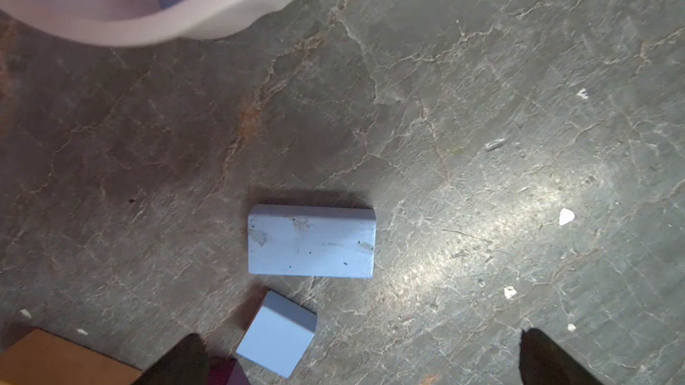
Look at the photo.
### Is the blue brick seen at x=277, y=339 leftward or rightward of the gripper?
left

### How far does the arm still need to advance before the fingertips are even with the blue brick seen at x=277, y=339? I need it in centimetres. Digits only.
4.4

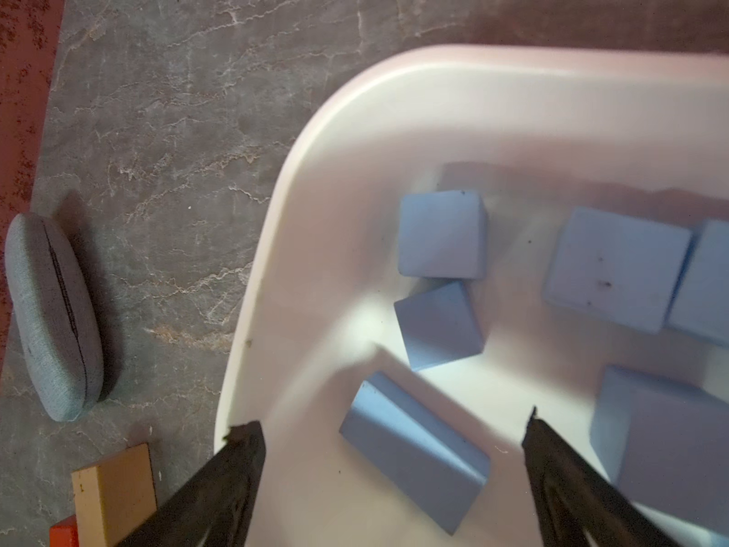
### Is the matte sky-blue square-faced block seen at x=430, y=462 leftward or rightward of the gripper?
right

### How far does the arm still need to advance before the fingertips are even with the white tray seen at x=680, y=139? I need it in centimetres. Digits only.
1.8

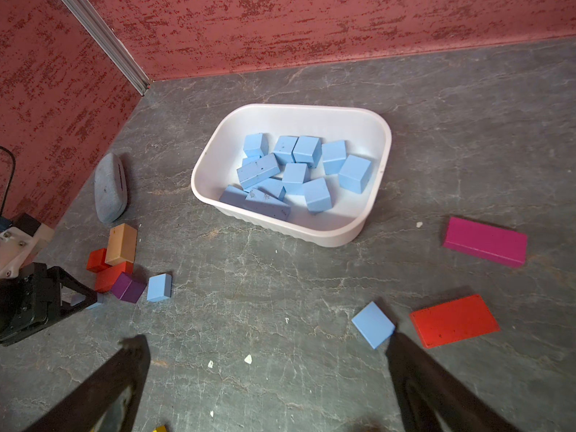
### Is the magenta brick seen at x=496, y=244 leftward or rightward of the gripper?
right

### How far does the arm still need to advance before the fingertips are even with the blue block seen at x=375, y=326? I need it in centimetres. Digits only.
10.5

